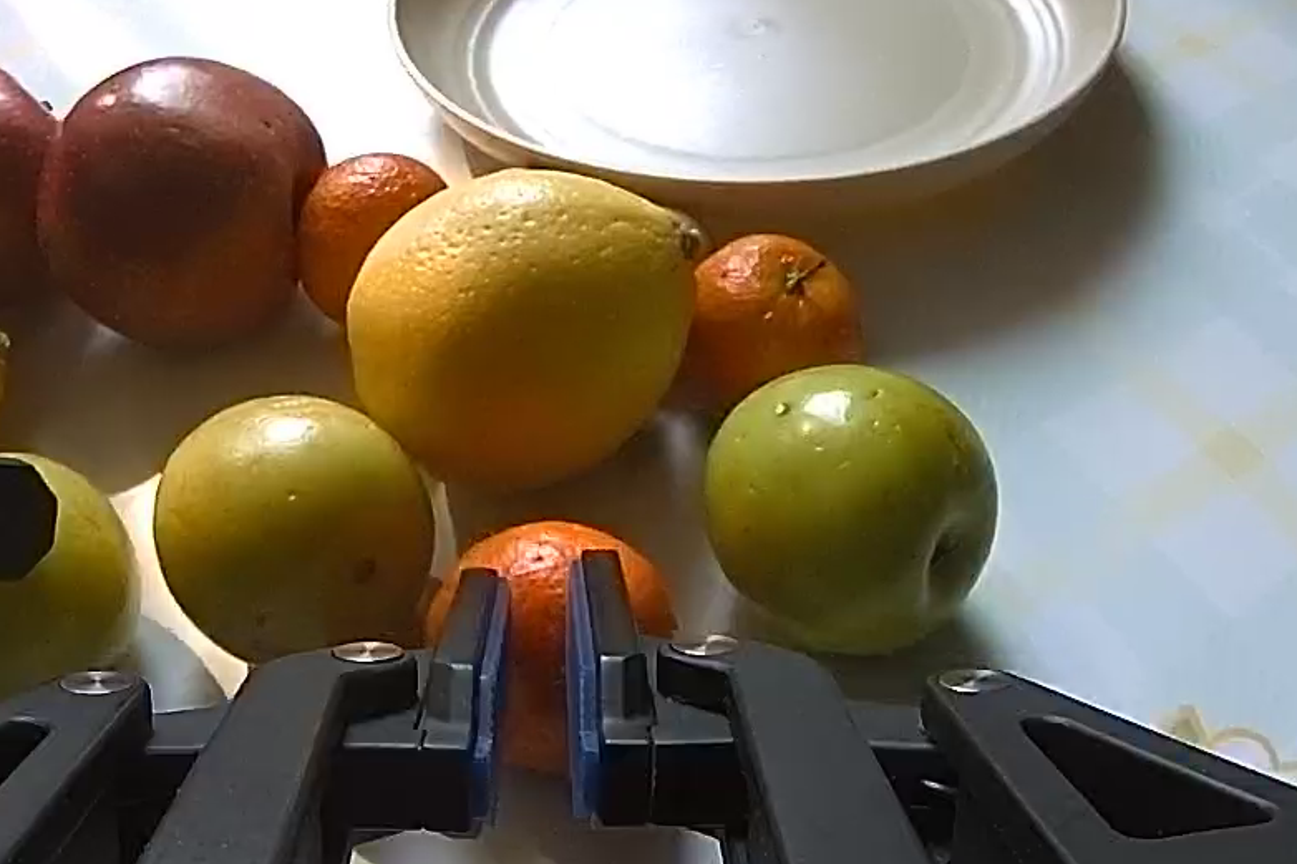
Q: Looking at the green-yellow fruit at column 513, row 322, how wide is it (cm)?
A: ~5.8 cm
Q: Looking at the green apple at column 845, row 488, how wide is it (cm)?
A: ~4.5 cm
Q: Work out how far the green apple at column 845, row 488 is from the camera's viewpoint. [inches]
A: ~6.9 in
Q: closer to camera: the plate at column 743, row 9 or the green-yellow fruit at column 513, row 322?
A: The green-yellow fruit
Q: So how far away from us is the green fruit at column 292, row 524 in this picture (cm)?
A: ~18.8 cm
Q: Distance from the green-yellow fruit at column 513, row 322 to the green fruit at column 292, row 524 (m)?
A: ~0.049 m
